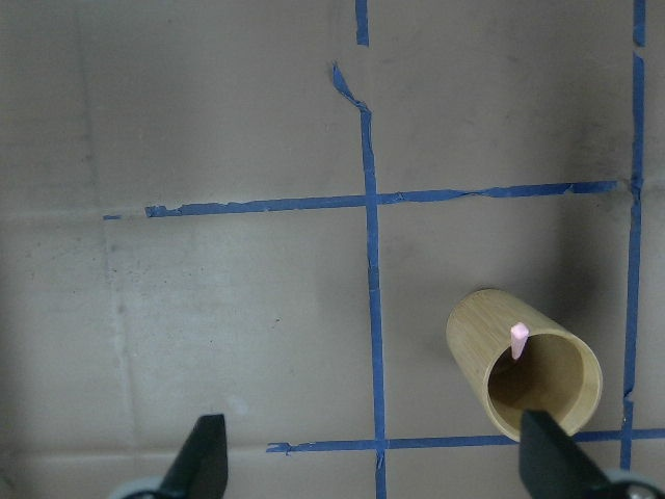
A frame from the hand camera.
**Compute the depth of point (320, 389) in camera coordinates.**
Around 46.4 cm

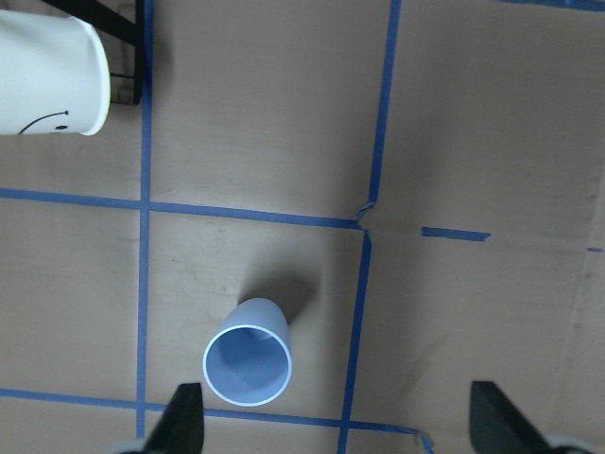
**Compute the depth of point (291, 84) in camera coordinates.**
Around 43.6 cm

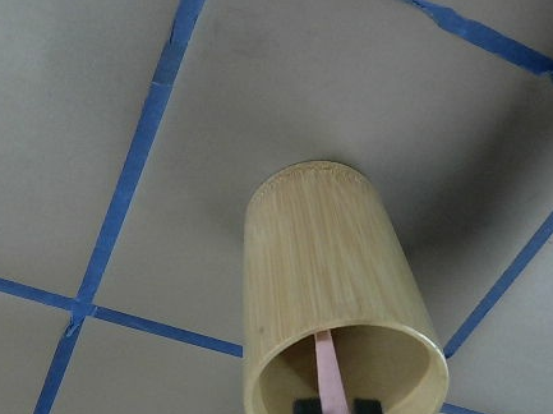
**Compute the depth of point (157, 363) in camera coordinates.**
Around 39.2 cm

